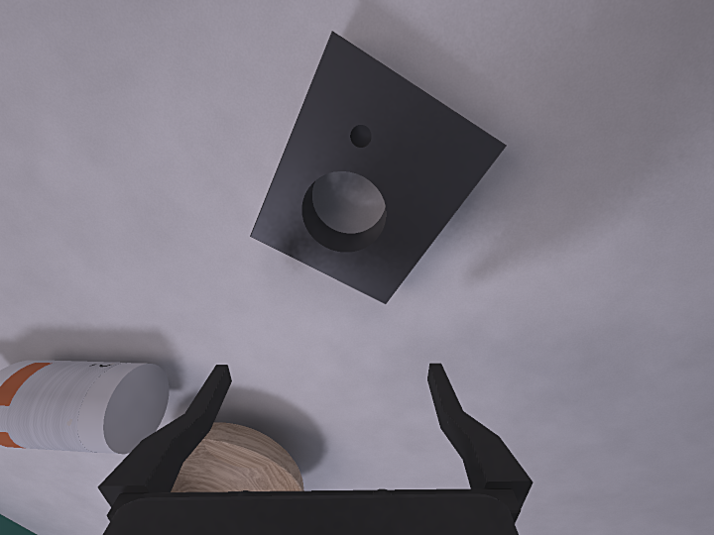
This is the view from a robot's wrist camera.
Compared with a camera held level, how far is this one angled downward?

around 60 deg

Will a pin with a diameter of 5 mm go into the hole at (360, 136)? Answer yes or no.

yes

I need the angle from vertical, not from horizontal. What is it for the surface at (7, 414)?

around 51 deg

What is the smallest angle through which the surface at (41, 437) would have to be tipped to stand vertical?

around 80 deg

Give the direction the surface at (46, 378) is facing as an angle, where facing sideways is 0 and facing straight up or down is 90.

around 5 deg

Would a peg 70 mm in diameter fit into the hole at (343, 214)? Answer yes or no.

no

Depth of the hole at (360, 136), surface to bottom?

around 5 mm

